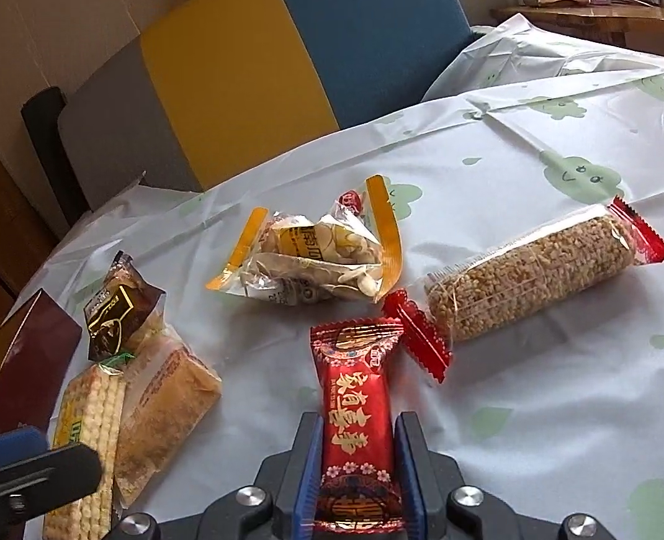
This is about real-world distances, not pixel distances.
Measured point to point, pixel 434,331 and pixel 262,354 are 8.5 cm apart.
Seen from the camera, pixel 512,521 lies at a depth of 6.0 cm.
Looking at pixel 259,255 and pixel 434,331, the one further back is pixel 259,255.
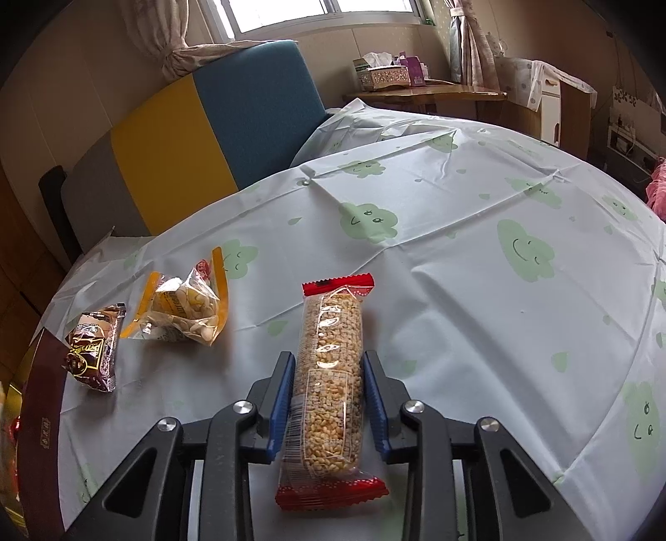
Measured point to point, pixel 346,179 and pixel 512,433 are 27.7 cm apart.
Seen from the camera, pixel 207,214 lies at a depth of 32.1 cm.
Looking at pixel 268,251 and pixel 346,179, the one further back is pixel 346,179.
